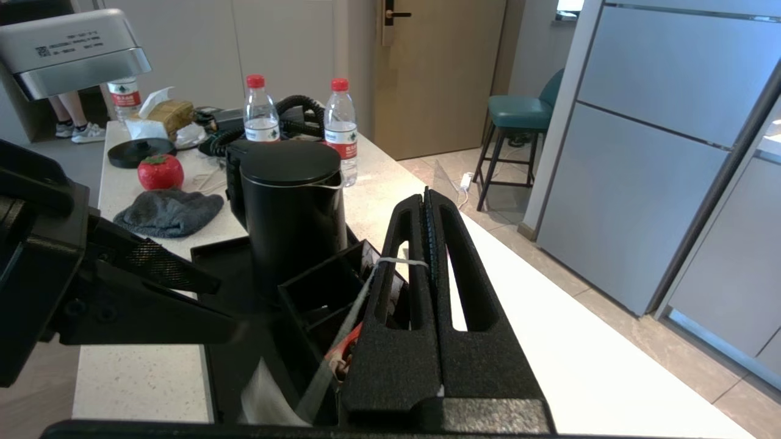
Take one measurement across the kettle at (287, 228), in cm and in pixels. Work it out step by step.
True size ≈ 17.1 cm
Edge pixels: (281, 141), (291, 277)
Size in the image = √((291 - 281)² + (277 - 141)²) = 136 px
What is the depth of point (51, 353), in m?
1.440
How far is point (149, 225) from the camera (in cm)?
66.0
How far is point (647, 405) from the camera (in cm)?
41.2
